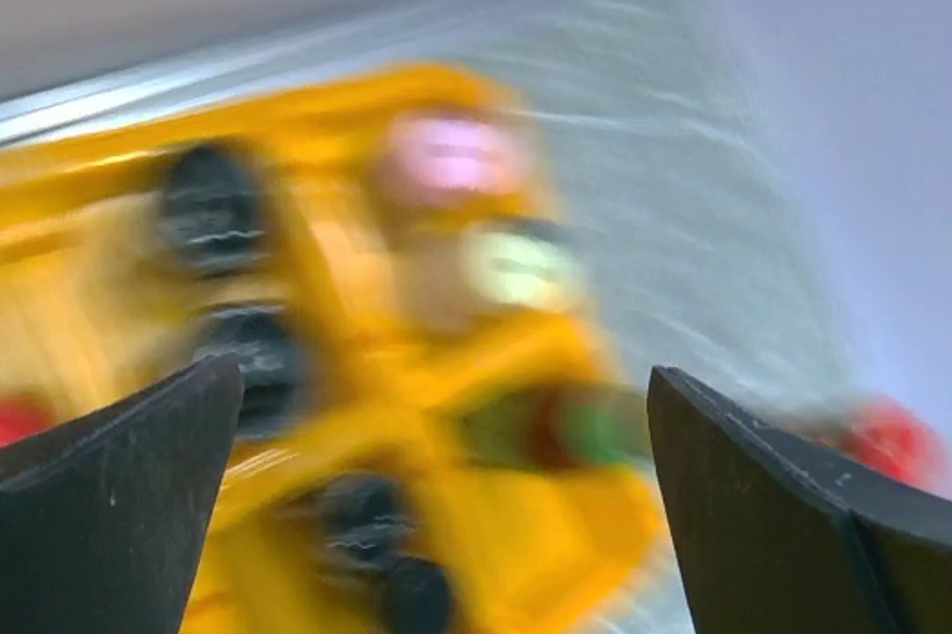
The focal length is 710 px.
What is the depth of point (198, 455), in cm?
12.8
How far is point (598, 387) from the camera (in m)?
0.339
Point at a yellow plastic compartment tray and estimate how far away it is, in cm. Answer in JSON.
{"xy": [24, 289], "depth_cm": 27.3}
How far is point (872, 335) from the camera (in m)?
0.636
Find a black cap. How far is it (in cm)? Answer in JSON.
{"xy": [213, 197], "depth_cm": 26.4}
